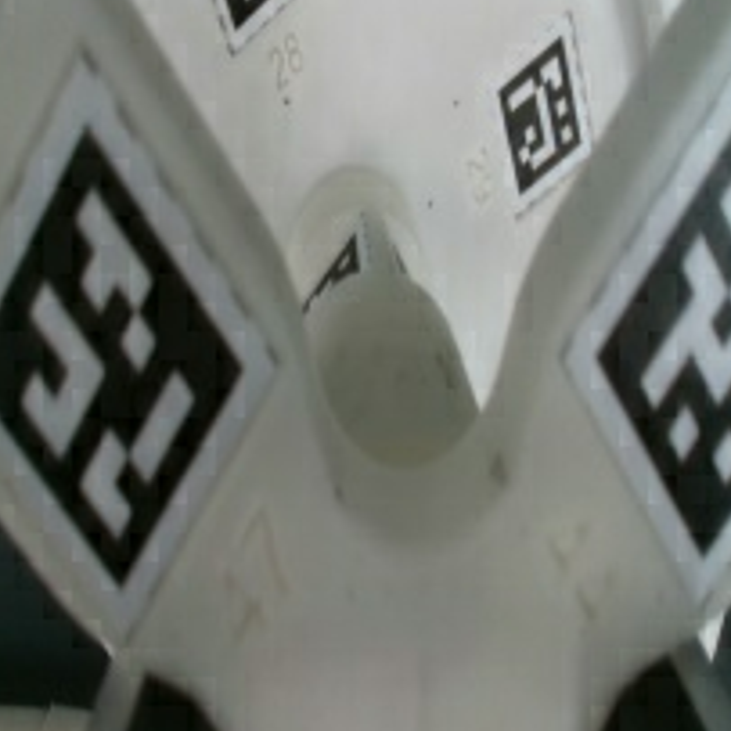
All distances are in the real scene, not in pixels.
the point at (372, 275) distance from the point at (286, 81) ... 6 cm
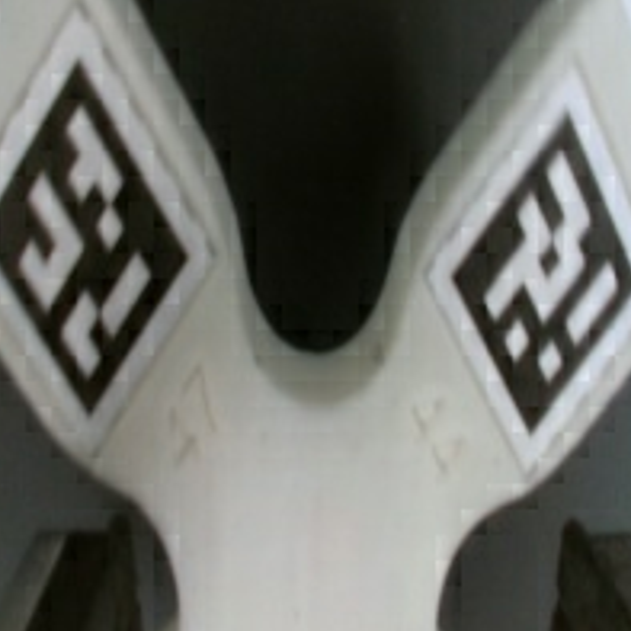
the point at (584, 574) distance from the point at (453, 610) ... 5 cm
